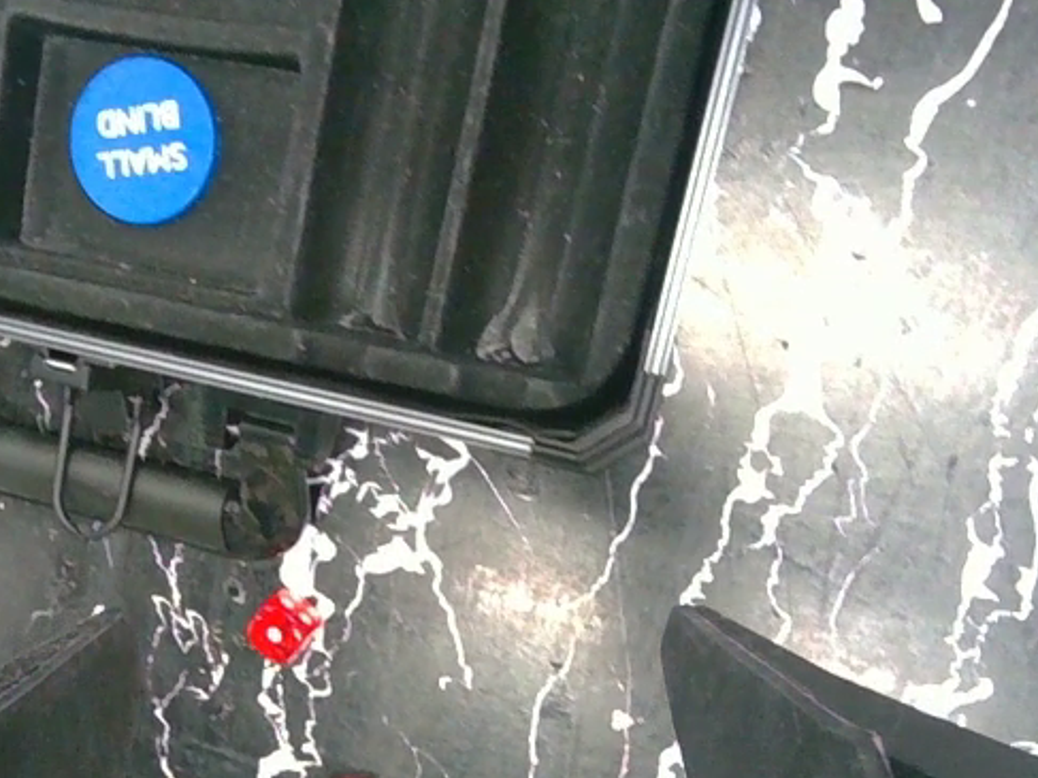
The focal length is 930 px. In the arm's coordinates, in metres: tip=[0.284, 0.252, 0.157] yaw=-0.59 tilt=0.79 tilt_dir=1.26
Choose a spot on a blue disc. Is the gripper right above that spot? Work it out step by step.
Blue disc: at (146, 124)
Going straight down, the gripper lands at: (506, 509)
Offset right in the image ≈ -0.109 m
Offset up in the image ≈ 0.117 m
Image right, in the arm's axes = (cos(yaw), sin(yaw)) = (cos(-0.59), sin(-0.59)) = (0.831, -0.556)
Image up, in the arm's axes = (-sin(yaw), cos(yaw)) = (0.556, 0.831)
Move = offset right × image right + offset up × image up = -0.109 × (0.831, -0.556) + 0.117 × (0.556, 0.831) = (-0.026, 0.158) m
Goal = tip + move = (0.284, 0.252) + (-0.026, 0.158) = (0.258, 0.410) m
Distance to move = √((-0.026)² + 0.158²) = 0.160 m
Lined up (within 0.02 m)? 0.160 ≥ 0.02, so no
